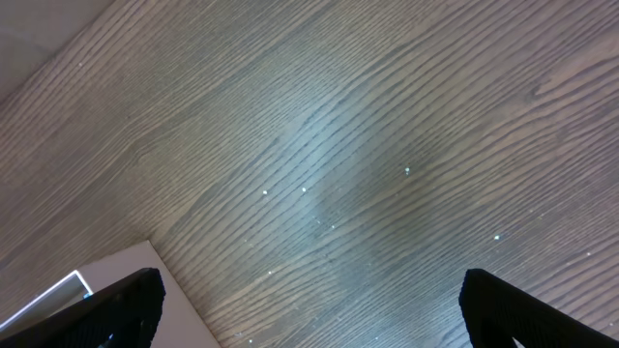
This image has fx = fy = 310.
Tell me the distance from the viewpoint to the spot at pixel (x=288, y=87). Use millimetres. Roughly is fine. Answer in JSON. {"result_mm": 351}
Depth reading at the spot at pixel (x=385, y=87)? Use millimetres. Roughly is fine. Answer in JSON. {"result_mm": 337}
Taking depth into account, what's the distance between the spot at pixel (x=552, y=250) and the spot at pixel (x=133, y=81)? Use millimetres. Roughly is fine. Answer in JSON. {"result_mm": 504}
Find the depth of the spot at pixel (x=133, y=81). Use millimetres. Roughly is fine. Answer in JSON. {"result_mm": 377}
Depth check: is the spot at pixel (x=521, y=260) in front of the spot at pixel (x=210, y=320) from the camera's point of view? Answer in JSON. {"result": true}
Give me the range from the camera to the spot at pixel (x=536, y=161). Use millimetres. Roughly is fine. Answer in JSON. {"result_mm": 320}
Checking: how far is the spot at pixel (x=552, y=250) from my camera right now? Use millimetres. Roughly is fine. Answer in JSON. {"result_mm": 321}
